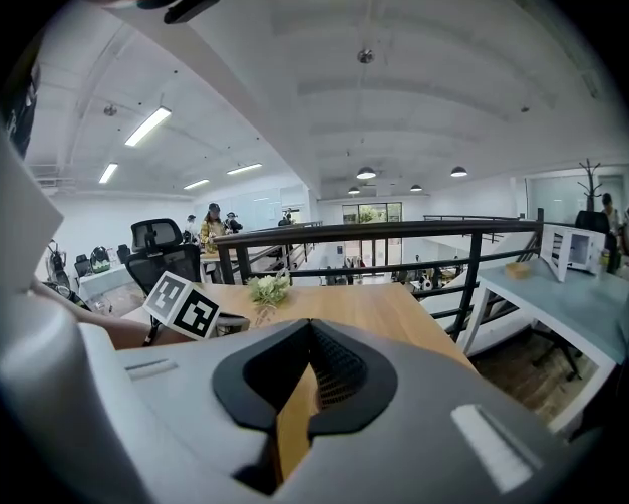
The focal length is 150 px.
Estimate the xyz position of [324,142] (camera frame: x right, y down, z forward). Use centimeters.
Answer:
(31.8, -340.3, 408.2)

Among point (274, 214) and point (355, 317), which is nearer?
point (355, 317)

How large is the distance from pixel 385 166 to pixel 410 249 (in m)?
4.446

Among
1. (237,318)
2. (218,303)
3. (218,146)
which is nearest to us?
(218,303)

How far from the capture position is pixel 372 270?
0.789 meters

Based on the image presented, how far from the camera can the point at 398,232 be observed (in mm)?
690

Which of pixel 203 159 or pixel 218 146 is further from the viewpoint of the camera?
pixel 203 159

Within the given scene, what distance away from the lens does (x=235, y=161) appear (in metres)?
4.725

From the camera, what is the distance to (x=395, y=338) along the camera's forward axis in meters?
0.334

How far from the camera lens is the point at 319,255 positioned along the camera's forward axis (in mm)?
4231

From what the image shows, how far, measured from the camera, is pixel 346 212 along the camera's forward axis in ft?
22.537

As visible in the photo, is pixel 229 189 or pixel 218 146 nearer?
pixel 218 146

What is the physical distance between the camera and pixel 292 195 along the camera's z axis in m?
5.335

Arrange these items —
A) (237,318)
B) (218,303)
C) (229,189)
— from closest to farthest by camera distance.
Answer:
(218,303)
(237,318)
(229,189)

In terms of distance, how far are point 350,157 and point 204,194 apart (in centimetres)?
623.3

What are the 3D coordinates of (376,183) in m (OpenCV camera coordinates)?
(2.689, -2.957, 5.949)

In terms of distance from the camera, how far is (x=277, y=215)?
539.7cm

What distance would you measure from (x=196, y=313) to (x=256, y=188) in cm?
607.2

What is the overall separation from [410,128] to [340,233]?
192.49 inches

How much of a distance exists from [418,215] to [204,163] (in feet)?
30.880

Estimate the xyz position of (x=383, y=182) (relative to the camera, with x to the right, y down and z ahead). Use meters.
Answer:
(2.990, -2.995, 5.872)

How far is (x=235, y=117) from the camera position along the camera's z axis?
8.548ft

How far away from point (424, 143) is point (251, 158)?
6054mm
